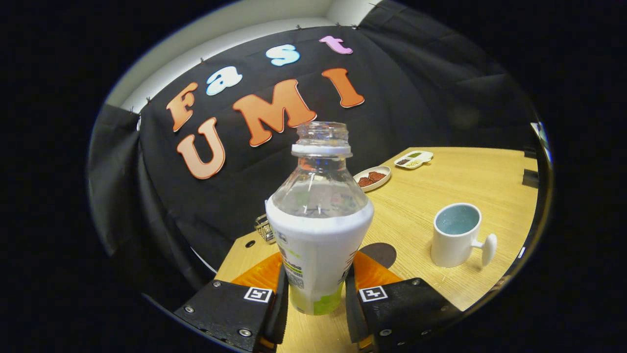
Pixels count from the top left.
(1) How far away from the viewer does the small oval dish near [373, 178] sit? Measure in centimetres.
Solution: 62.2
(2) How far away from the viewer does the dark round coaster near [383, 254] sit? Measure in centimetres.
Solution: 29.8
(3) How far away from the viewer does the divided white tray near [414, 160] sit? Measure in centimetres.
Solution: 62.0
(4) How far away from the viewer does the point at [275, 85] sit? Measure in centimetres.
Solution: 66.7
